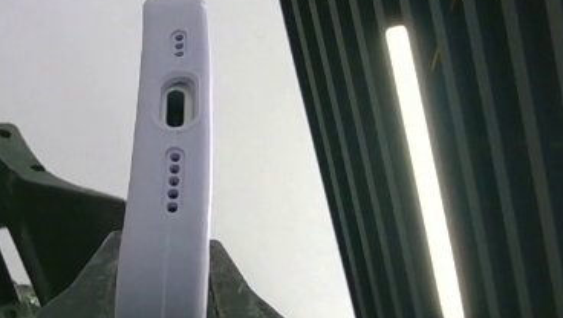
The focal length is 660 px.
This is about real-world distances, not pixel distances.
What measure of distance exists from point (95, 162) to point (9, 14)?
8.65 inches

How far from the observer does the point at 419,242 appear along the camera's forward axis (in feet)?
9.430

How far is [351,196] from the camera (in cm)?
325.0

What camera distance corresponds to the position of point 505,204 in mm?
2308

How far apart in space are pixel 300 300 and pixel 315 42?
88.47 inches

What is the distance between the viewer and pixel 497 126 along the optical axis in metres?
2.265

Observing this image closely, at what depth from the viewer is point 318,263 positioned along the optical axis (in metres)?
1.023

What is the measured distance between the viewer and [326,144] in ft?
10.783

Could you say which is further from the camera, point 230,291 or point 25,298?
point 25,298

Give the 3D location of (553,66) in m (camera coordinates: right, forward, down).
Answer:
(0.797, 2.133, -0.277)

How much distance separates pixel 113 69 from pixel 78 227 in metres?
0.649

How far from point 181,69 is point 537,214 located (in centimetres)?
240.4

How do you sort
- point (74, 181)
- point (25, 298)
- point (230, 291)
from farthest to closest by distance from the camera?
point (74, 181) > point (25, 298) > point (230, 291)

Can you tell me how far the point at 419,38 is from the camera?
8.240ft

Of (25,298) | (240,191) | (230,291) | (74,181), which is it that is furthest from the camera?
(240,191)

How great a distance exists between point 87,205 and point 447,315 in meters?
2.760

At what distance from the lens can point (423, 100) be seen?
8.429ft

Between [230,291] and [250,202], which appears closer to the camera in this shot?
[230,291]

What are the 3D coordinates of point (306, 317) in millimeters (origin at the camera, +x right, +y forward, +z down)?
(34, 1016, 239)

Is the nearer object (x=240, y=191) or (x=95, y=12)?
(x=95, y=12)

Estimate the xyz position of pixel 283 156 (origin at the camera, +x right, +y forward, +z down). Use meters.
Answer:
(-0.001, 0.986, -0.003)

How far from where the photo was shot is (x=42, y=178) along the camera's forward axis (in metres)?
0.268

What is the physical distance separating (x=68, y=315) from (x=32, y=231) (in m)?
0.188
